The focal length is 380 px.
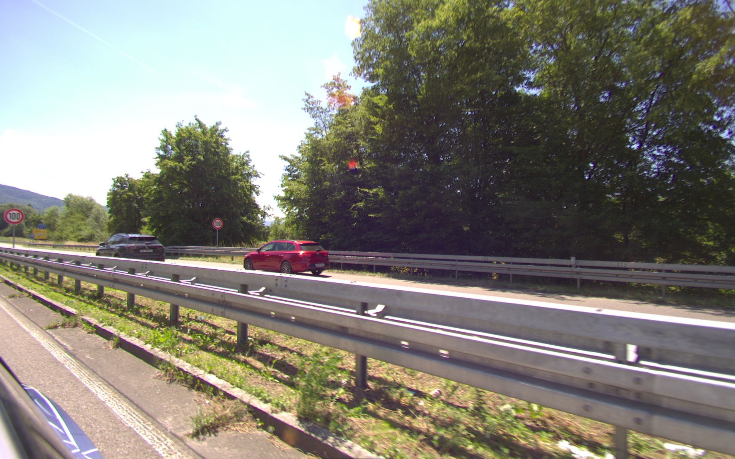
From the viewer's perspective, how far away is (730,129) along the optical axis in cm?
1244

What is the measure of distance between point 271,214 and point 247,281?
2687 cm

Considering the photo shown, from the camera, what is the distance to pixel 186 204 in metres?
33.0

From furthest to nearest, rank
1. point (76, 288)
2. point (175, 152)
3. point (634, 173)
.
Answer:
1. point (175, 152)
2. point (634, 173)
3. point (76, 288)

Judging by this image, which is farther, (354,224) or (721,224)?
(354,224)

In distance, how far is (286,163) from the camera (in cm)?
2362

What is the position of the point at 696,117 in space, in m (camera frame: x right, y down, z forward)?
(9.34, -3.00, 10.65)

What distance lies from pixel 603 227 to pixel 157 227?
34419 mm

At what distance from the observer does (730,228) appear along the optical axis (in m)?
11.3

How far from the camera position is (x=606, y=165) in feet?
44.6

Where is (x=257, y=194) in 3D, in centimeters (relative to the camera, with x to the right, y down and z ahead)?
(-1142, -363, 4167)

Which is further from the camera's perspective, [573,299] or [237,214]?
[237,214]

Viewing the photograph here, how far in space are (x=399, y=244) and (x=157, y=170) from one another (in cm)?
2592

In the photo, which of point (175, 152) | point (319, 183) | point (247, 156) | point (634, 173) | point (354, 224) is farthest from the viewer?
point (247, 156)

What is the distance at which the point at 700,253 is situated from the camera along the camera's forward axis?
1153 cm

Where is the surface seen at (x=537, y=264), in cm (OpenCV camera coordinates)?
(558, 113, 1212)

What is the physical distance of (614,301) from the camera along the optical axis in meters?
10.1

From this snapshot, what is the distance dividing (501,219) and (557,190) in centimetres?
393

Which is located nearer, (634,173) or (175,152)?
(634,173)

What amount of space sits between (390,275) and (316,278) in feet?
17.4

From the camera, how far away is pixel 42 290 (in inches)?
405

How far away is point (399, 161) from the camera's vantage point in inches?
715

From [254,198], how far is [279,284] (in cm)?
2945
